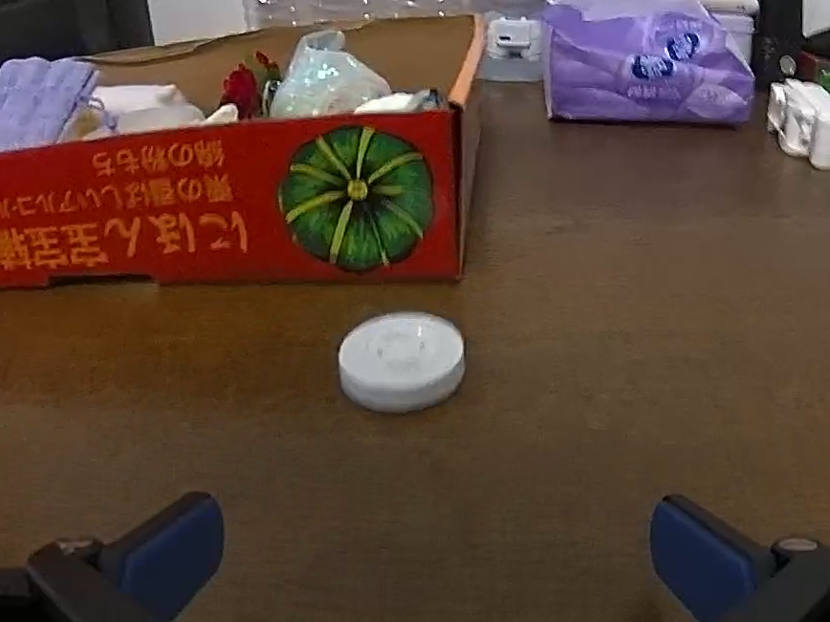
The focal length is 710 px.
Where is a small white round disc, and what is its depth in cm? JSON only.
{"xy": [403, 363], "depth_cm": 21.9}
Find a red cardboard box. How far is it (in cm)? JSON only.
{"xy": [152, 220], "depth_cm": 26.9}
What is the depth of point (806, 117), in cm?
37.4
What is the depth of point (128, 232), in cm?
27.3
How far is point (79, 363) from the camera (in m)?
0.244
